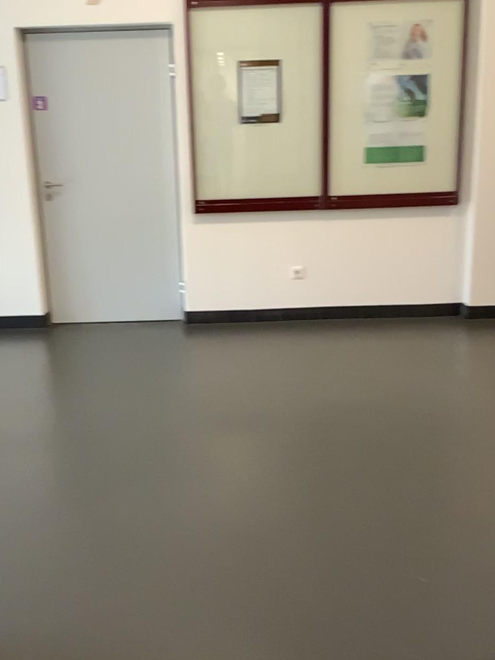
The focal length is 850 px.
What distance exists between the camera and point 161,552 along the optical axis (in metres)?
3.00

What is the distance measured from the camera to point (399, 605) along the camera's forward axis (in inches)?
106

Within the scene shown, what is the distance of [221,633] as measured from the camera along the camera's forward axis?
255 cm

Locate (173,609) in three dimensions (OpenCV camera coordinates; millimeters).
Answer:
(-232, 875, 2664)

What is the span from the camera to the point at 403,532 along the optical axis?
3.12 m

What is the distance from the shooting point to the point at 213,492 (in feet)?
11.4

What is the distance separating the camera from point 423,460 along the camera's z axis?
3736 mm

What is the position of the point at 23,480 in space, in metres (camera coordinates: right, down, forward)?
(-0.95, 0.64, 3.59)

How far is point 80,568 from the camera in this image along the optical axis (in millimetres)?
2895

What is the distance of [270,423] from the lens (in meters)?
4.18

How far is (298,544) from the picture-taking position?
9.99 ft
